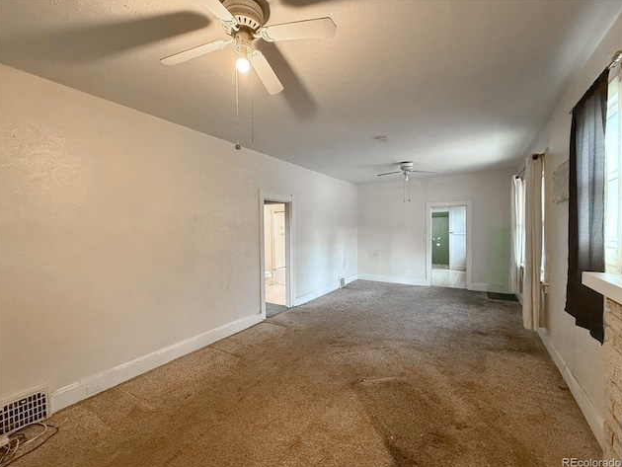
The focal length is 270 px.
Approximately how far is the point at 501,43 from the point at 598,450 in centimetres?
245

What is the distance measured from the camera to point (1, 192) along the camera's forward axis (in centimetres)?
180

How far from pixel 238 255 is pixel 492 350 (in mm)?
3100

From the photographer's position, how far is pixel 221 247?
3.32 metres

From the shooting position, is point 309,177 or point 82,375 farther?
point 309,177

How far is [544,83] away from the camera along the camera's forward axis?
2122 millimetres

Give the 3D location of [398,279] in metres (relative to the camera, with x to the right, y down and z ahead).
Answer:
(2.10, 1.12, 6.56)

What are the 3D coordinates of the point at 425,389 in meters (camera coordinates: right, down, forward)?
(0.93, 1.27, 2.23)

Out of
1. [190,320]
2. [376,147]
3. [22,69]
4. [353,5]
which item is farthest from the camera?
[376,147]

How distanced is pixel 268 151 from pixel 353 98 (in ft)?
6.00

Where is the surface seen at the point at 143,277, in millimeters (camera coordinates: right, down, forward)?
(-1576, 419, 2557)

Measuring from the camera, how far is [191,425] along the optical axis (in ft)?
6.14

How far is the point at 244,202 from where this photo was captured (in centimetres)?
364

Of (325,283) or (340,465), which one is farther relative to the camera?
(325,283)

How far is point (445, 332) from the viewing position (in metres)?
3.43

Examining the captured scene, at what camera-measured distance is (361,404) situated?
2.06 meters

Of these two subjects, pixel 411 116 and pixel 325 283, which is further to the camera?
pixel 325 283

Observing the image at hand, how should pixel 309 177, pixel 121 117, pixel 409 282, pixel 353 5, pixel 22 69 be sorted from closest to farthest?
pixel 353 5
pixel 22 69
pixel 121 117
pixel 309 177
pixel 409 282

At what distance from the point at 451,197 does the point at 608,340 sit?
5.16m

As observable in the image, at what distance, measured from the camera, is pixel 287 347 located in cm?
308

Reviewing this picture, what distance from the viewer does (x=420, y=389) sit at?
223 cm

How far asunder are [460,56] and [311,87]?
1.03m

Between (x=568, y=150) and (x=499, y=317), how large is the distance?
2592 mm
